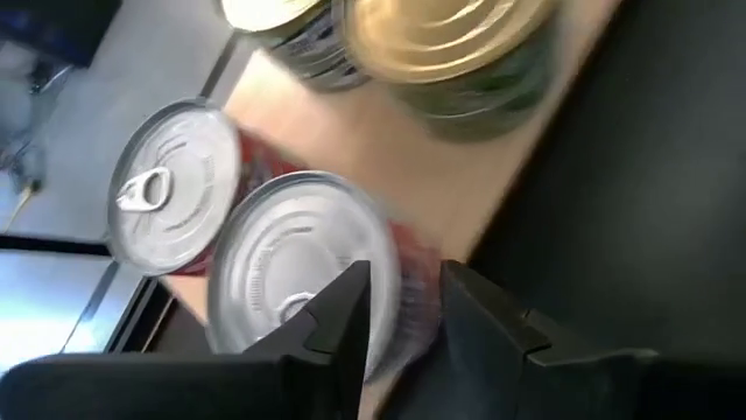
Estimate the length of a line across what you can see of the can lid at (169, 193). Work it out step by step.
Physical size ≈ 8.0 cm
Edges: (133, 264), (214, 108)
Apparent size = sqrt((214 - 133)^2 + (264 - 108)^2) = 176 px
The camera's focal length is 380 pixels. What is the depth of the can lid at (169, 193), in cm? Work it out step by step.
Depth = focal length * physical size / apparent size = 380 * 8.0 / 176 = 17.3 cm
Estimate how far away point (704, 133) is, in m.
0.181
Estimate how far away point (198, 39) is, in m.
1.729
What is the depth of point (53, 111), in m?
2.179
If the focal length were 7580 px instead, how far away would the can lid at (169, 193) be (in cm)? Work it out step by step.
Depth = focal length * physical size / apparent size = 7580 * 8.0 / 176 = 344.5 cm
